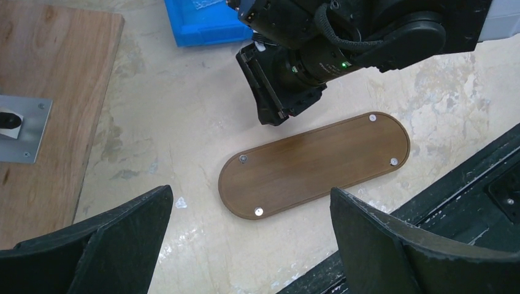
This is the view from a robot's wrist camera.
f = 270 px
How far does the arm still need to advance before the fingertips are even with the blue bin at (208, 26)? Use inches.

Projected onto the approach axis, the distance from the fingertips to the blue bin at (208, 26) comes to 13.2 in.

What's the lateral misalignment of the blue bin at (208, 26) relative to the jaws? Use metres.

Laterally, the blue bin at (208, 26) lies away from the gripper tips by 0.078 m left.

